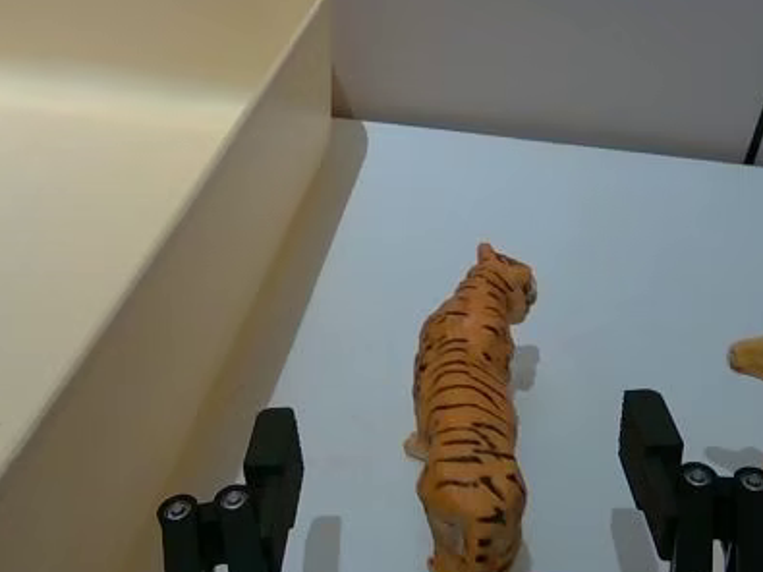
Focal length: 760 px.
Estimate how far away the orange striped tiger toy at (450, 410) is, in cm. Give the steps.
Physical size ≈ 2.5 cm
Edges: (414, 409), (514, 414)
Size in the image = √((514 − 414)² + (414 − 409)²) = 100 px
Distance from the camera = focal length × physical size / size in the image = 760 × 2.5 / 100 = 19.0 cm
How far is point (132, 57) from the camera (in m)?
0.345
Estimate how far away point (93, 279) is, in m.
0.276
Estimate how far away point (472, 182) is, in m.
0.325
